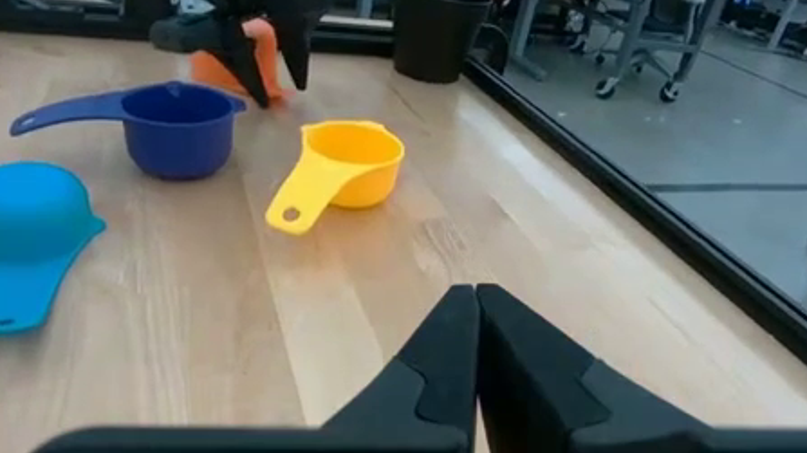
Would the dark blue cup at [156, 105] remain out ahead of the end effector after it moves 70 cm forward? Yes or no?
No.

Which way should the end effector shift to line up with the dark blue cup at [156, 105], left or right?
Left.

